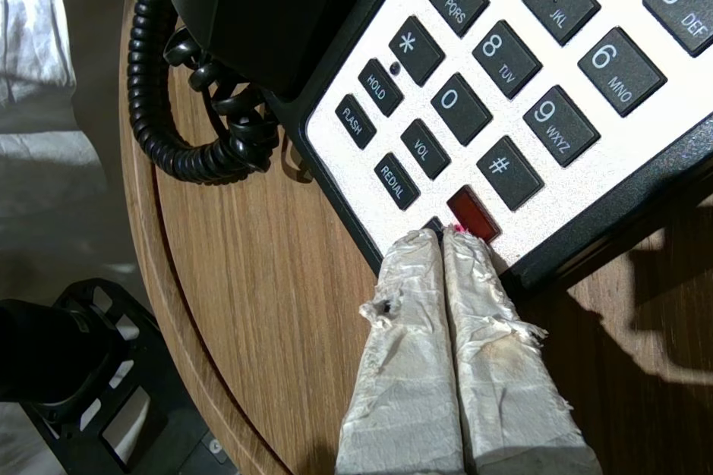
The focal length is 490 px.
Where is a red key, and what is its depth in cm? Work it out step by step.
Position in the image: (472, 212)
Edges: (455, 193), (491, 241)
Size in pixels = sqrt((491 - 455)^2 + (241 - 193)^2) = 60 px
True size ≈ 1.5 cm
Depth = focal length * true size / size in pixels = 490 * 1.5 / 60 = 12.2 cm
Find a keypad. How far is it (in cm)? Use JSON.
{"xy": [493, 91], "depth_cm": 11.3}
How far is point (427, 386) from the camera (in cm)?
8.2
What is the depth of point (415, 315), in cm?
9.5
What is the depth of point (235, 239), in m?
0.221
